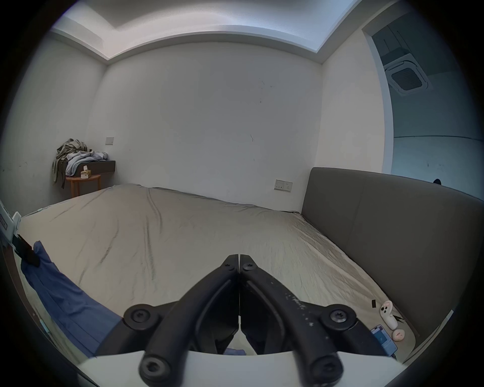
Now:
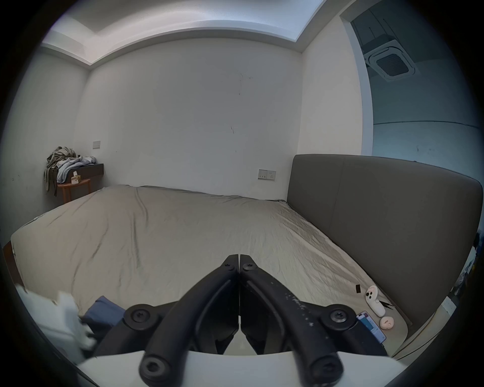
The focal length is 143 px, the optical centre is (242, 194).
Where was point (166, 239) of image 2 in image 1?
[183, 248]
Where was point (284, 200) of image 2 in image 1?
[299, 212]
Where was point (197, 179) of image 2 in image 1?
[212, 185]
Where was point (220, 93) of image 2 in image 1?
[241, 99]
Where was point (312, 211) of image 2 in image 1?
[329, 225]
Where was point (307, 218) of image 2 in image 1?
[323, 232]
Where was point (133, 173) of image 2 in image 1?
[145, 174]
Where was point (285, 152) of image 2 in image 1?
[302, 164]
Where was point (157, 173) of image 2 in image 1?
[171, 176]
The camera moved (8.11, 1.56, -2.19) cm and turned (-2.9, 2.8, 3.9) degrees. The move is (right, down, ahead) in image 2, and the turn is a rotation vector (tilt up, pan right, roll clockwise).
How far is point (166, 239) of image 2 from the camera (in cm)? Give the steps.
Match in image 1: (183, 248)
Lens distortion: too large to triangulate
Estimated depth ≈ 57.6 cm
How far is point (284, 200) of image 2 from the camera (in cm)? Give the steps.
Match in image 1: (299, 212)
Lens distortion: small
With the camera's turn undone = (299, 212) rotated by (2.9, -2.8, -3.9) degrees = (292, 201)
Disparity in x = 292 - 284 = 8 px, too small to triangulate
Estimated depth ≈ 147.9 cm
